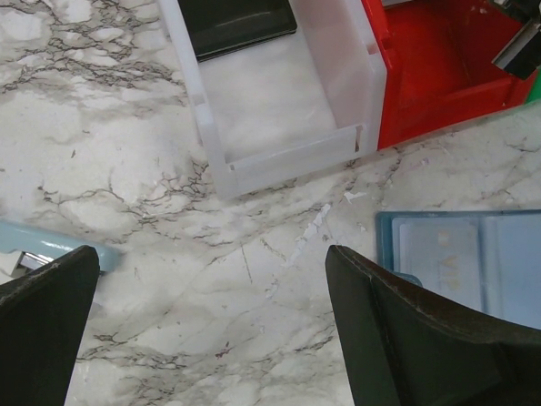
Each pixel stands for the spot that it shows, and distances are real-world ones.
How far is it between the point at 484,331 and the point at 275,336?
0.794 ft

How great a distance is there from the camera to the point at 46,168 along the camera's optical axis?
285 millimetres

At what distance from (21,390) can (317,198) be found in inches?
9.87

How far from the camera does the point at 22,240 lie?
251 mm

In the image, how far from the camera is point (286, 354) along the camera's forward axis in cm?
29.9

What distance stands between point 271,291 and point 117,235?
124 mm

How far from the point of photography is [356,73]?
26.4 cm

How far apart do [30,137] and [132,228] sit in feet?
0.347

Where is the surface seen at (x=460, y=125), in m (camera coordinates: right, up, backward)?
(0.155, 0.064, -0.339)

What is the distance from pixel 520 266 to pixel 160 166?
0.282 m

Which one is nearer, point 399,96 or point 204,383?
point 399,96

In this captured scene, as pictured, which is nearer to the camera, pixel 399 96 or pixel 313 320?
pixel 399 96

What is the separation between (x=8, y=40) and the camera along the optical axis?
29.0cm

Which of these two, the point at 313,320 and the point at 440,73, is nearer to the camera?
the point at 313,320

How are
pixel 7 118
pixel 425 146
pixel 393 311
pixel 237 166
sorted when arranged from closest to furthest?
pixel 393 311, pixel 237 166, pixel 7 118, pixel 425 146

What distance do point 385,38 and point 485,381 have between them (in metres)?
0.227

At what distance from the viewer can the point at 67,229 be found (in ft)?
0.929

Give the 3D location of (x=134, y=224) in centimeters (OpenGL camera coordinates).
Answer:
(-10.4, -1.6, -29.1)

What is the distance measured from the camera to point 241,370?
0.961 feet

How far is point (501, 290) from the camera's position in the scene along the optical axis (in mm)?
312

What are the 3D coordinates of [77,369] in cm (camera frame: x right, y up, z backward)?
(-14.2, -12.2, -27.5)

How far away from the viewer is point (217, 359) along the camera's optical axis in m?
0.291

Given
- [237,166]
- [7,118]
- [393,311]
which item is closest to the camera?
[393,311]
